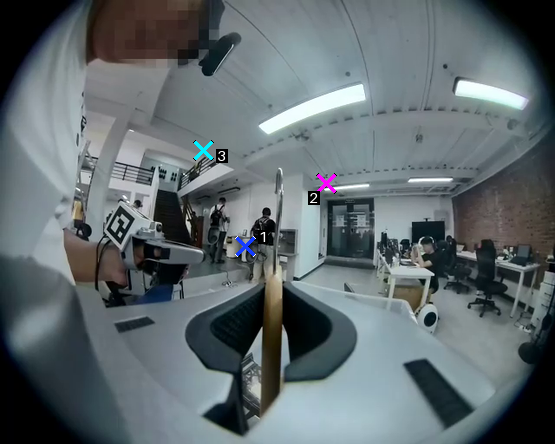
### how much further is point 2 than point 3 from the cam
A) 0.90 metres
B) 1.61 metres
B

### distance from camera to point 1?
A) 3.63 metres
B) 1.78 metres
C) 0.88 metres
A

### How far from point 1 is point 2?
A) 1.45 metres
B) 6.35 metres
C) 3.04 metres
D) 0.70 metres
C

